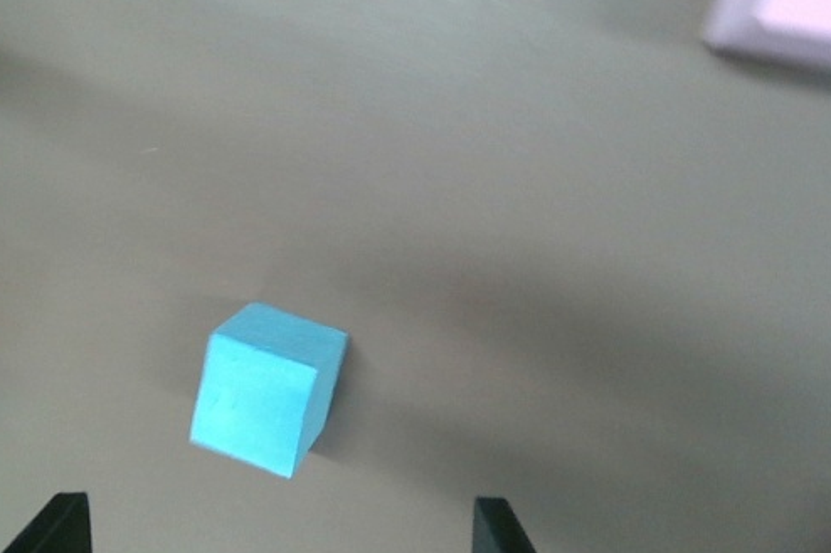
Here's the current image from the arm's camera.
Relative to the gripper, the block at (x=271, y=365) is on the left.
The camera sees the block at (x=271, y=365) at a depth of 0.323 m.
